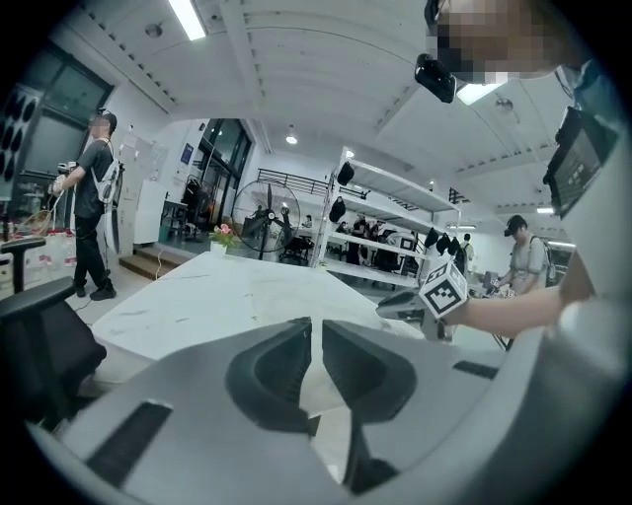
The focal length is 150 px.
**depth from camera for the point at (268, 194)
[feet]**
In camera coordinates, the point at (268, 194) has a depth of 4.8 feet.

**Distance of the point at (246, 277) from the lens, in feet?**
The distance from the camera to the point at (246, 277) is 1.7 feet.

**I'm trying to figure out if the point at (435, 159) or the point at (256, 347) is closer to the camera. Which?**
From the camera's viewpoint, the closer of the point at (435, 159) and the point at (256, 347) is the point at (256, 347).

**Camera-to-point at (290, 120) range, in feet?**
The point at (290, 120) has a depth from the camera of 6.1 feet.

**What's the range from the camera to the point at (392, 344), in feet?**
The range from the camera to the point at (392, 344) is 0.2 feet.

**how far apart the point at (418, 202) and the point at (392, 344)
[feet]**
The distance of the point at (418, 202) from the point at (392, 344) is about 8.9 feet.

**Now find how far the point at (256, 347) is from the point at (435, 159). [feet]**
The distance from the point at (435, 159) to the point at (256, 347) is 11.5 feet.

